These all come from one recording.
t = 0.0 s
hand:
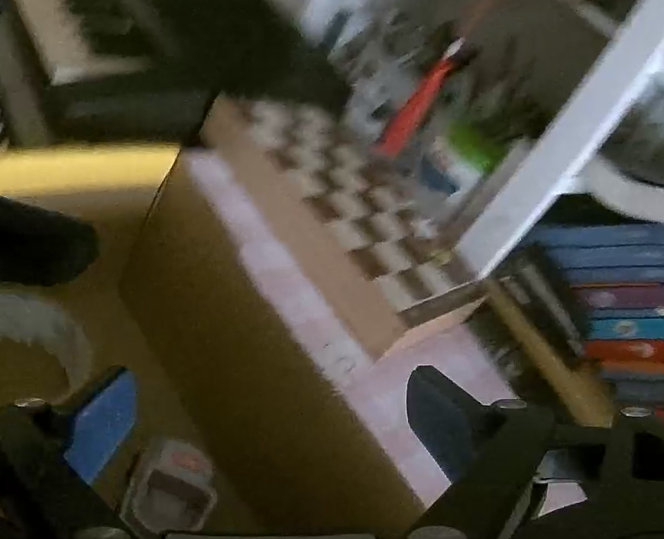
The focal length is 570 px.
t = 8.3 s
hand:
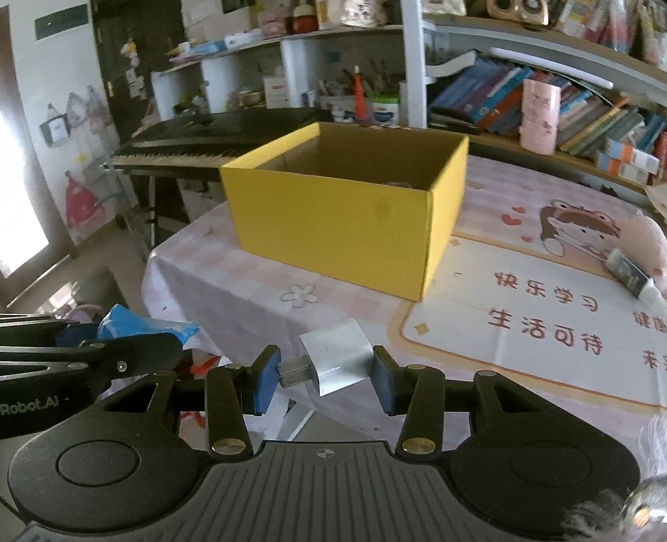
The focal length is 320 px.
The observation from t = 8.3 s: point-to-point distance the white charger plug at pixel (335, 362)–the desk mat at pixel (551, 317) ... 27 cm.
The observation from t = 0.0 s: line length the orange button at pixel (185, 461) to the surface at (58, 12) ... 54 cm.
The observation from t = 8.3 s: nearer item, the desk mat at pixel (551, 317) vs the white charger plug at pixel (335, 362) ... The white charger plug.
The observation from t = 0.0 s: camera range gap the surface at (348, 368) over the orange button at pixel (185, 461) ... 17 cm.
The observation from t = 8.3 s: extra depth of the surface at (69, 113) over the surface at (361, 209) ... 124 cm.
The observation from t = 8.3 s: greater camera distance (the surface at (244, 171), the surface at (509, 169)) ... The surface at (509, 169).
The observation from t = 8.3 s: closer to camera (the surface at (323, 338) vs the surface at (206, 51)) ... The surface at (323, 338).
